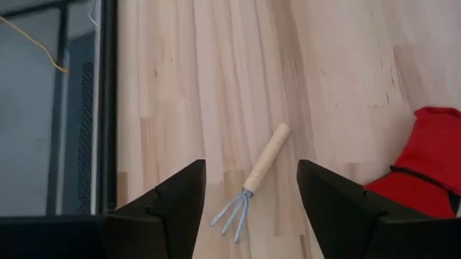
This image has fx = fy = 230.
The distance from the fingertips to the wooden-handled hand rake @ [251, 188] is 167 mm.
